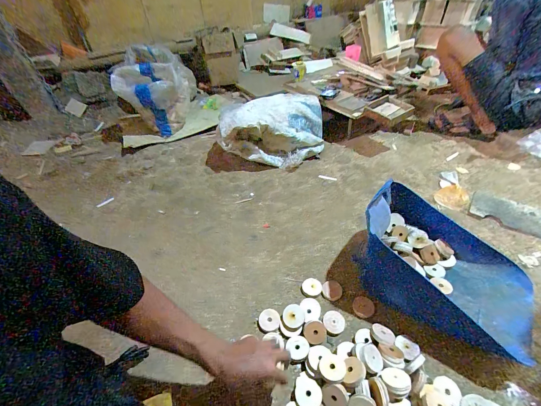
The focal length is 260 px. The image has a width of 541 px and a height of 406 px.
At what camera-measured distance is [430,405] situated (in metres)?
0.45

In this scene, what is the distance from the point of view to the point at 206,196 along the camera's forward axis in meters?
0.97

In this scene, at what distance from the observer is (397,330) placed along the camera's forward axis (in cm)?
58.6

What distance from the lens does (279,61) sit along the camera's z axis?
1.75 meters

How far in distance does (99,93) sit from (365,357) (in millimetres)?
1564

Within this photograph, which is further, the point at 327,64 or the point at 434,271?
the point at 327,64

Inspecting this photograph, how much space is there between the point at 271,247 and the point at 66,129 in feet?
4.42

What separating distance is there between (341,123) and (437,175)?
46.0cm

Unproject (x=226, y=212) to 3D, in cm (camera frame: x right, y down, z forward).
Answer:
(-15.7, 3.5, 91.9)

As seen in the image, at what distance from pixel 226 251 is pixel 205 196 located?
28.0cm

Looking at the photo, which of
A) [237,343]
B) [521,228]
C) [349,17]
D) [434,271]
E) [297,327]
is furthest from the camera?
[349,17]

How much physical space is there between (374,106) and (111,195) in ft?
3.84

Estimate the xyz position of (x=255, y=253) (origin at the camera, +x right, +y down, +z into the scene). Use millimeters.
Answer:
(-44, 153, 785)

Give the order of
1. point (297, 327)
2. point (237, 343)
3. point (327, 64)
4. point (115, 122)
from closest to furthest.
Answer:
point (237, 343), point (297, 327), point (115, 122), point (327, 64)

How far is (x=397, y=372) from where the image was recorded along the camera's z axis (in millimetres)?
504

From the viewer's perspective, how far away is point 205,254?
0.77 metres

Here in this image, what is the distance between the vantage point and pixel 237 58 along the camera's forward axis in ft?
5.80

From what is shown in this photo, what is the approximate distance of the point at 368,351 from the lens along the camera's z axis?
0.54 metres

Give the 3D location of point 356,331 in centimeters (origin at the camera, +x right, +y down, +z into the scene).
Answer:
(19.6, 29.3, 59.1)

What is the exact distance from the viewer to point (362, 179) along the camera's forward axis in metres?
1.01

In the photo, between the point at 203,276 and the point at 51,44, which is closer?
the point at 203,276

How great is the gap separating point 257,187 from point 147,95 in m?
0.71
